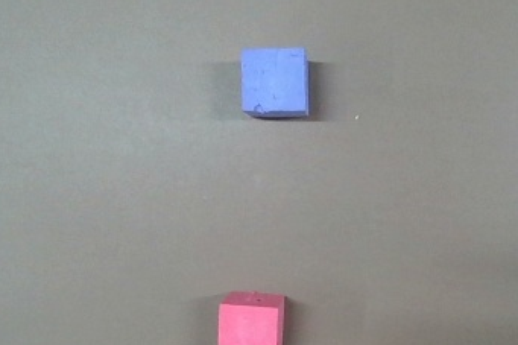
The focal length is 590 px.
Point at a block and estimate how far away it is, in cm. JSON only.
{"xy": [274, 73], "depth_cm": 56.1}
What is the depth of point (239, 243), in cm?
64.3
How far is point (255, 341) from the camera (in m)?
0.60
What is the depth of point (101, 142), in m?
0.63
